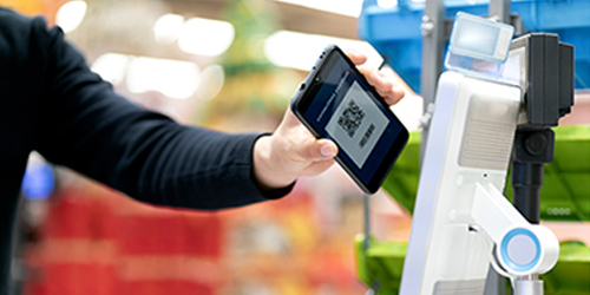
the smartphone or point 201,163 in front: The smartphone
greater camera distance (point 105,113, point 473,221): Point 105,113
point 380,128 camera depth: 996 mm
line length point 201,163 to the smartphone at 351,118: 271 mm
